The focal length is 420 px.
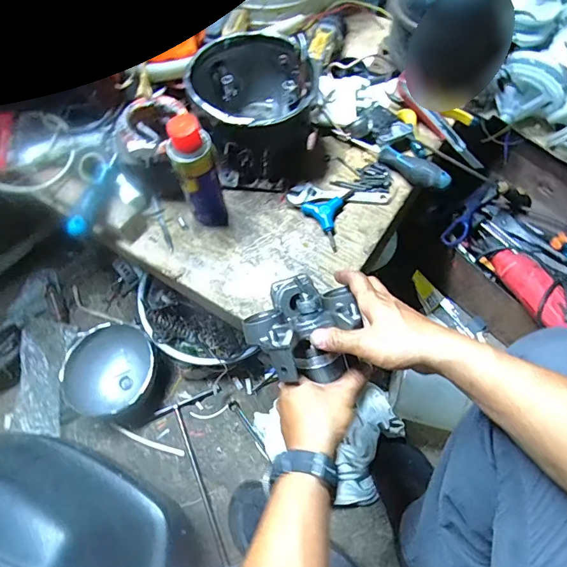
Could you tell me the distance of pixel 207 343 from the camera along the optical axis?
0.797 m

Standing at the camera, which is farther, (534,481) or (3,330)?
(3,330)

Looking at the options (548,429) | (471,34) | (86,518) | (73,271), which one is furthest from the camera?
(73,271)

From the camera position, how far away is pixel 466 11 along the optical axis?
608mm

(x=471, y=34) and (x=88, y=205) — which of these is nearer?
(x=88, y=205)

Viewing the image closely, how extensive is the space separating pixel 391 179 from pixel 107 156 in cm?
42.3

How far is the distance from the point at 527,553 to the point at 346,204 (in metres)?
0.455

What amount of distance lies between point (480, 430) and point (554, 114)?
2.221 ft

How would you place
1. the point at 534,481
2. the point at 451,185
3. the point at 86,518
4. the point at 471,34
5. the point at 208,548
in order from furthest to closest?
1. the point at 451,185
2. the point at 208,548
3. the point at 471,34
4. the point at 86,518
5. the point at 534,481

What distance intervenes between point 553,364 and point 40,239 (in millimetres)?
1009

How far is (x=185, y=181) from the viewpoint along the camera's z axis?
20.89 inches

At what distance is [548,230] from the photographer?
80.8cm

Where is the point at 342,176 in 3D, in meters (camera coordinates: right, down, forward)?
(0.090, -0.163, 0.647)

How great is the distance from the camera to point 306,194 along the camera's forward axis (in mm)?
622

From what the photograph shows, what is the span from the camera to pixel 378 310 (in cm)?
42.2

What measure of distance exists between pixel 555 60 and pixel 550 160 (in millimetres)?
190

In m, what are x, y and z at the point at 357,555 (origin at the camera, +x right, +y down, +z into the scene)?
(0.122, 0.453, 0.703)

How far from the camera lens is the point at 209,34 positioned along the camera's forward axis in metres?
0.694

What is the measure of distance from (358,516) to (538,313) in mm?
456

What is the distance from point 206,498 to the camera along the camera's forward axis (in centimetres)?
74.4

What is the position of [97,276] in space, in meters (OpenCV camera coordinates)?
(-0.420, -0.017, 0.956)

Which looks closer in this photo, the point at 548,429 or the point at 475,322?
the point at 548,429

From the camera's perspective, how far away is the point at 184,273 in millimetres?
581
